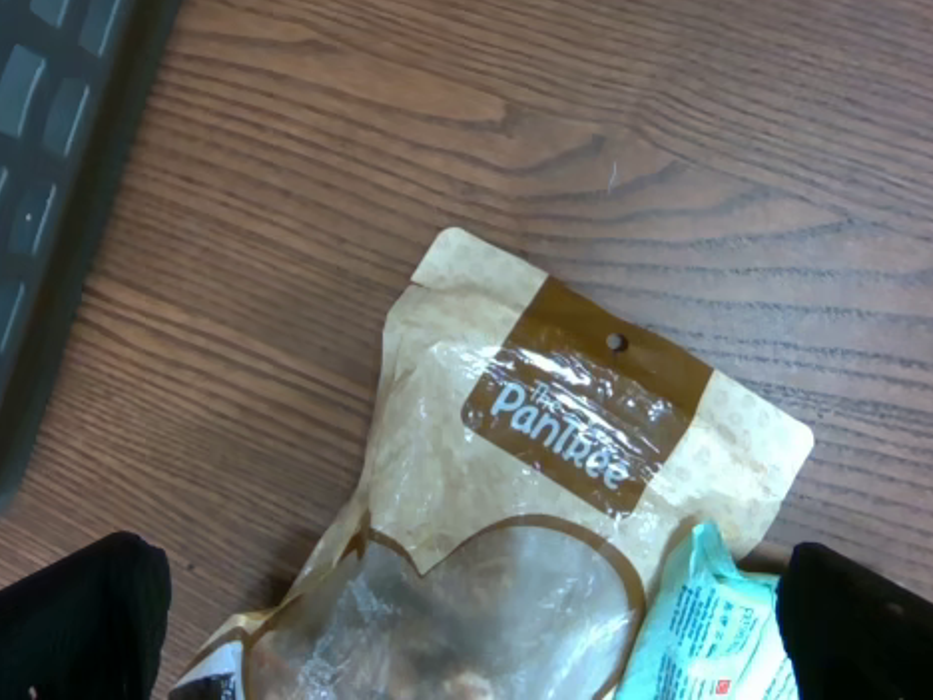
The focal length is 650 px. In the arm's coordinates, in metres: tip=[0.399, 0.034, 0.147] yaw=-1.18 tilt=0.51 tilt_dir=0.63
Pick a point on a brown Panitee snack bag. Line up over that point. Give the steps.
Brown Panitee snack bag: at (565, 441)
Where the gripper would land: (512, 456)
Offset right in the image ≈ 0.018 m
Offset up in the image ≈ 0.004 m
Image right, in the arm's axes = (cos(yaw), sin(yaw)) = (cos(-1.18), sin(-1.18)) = (0.381, -0.925)
Image up, in the arm's axes = (-sin(yaw), cos(yaw)) = (0.925, 0.381)
Move = offset right * image right + offset up * image up = 0.018 * (0.381, -0.925) + 0.004 * (0.925, 0.381) = (0.011, -0.015) m
New position = tip + move = (0.399, 0.034) + (0.011, -0.015) = (0.410, 0.019) m
Distance to move = sqrt(0.011^2 + (-0.015)^2) = 0.019 m
Lined up already (within 0.02 m)? 0.019 < 0.02, so yes
